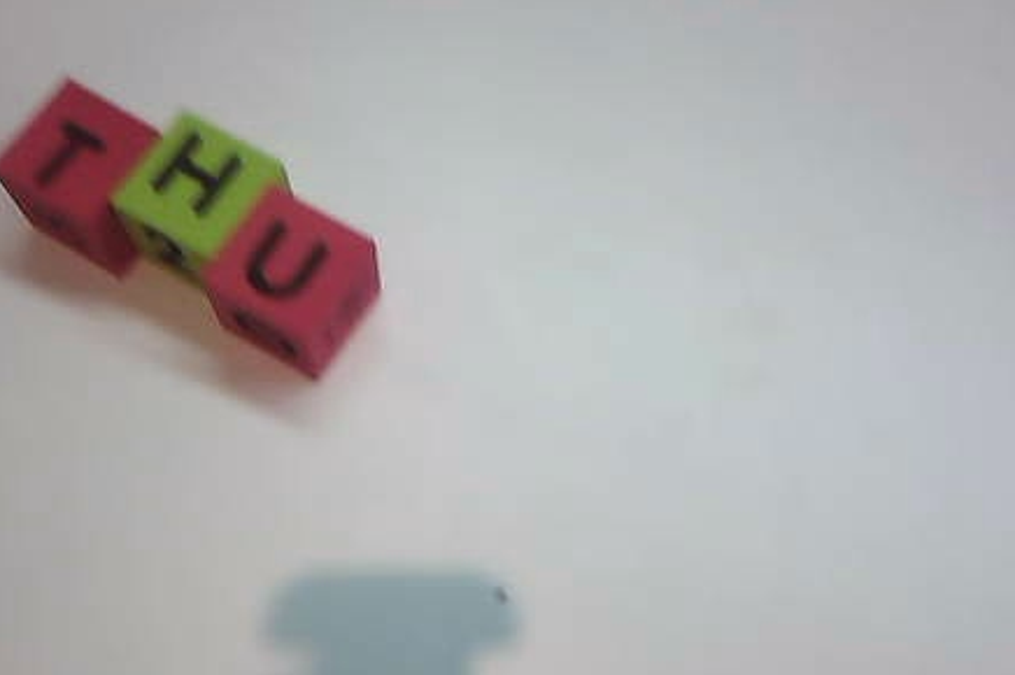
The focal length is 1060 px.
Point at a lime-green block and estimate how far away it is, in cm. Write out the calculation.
Location: (194, 189)
Edges: (139, 246), (242, 142)
Size in pixels = √((242 - 139)² + (246 - 142)²) = 146 px
Actual size ≈ 6.2 cm
Distance = focal length · actual size / size in pixels = 1060 · 6.2 / 146 = 45.0 cm
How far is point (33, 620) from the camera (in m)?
0.423
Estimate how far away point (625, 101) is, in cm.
49.3
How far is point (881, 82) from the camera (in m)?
0.496
